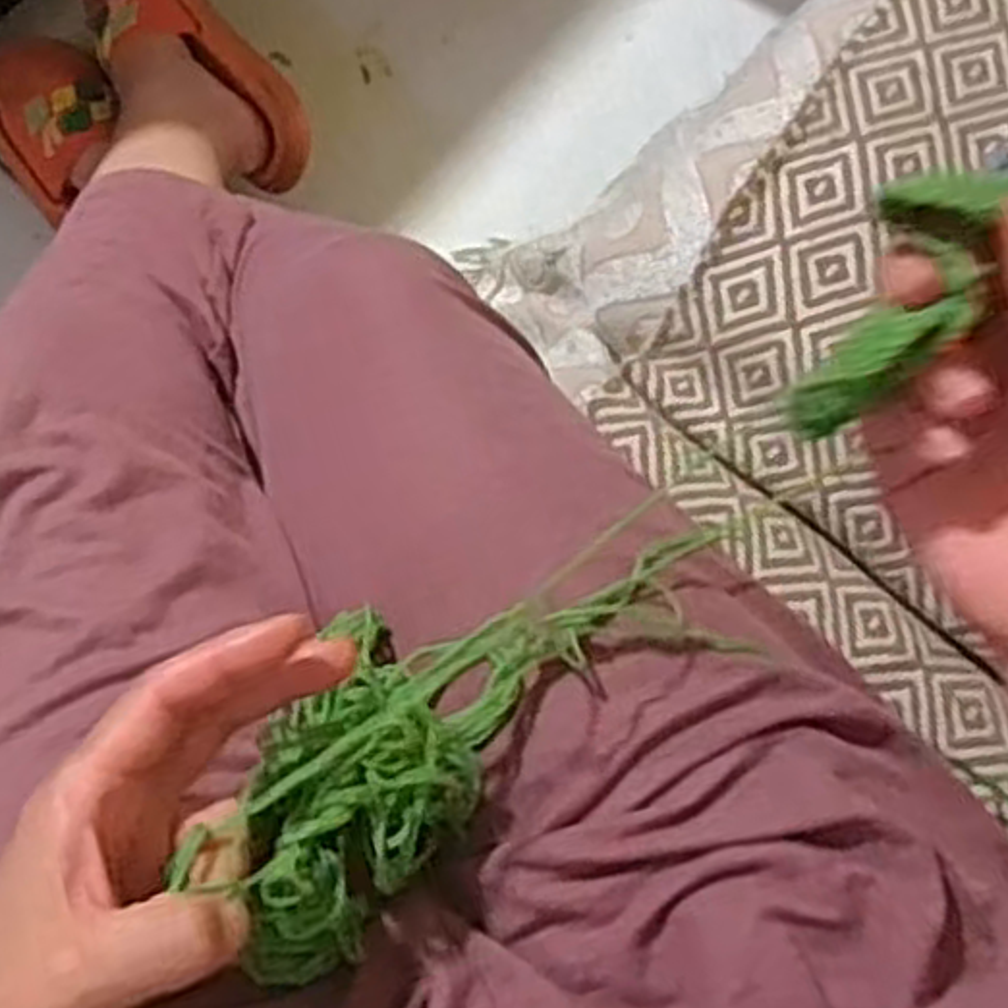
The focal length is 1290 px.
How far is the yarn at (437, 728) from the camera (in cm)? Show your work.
Edge pixels: (243, 945), (714, 533)
Actual size ~ 20.0 cm
Size in pixels = sqrt((714 - 243)**2 + (945 - 533)**2) = 626 px
Depth = focal length * actual size / size in pixels = 1290 * 20.0 / 626 = 41.2 cm
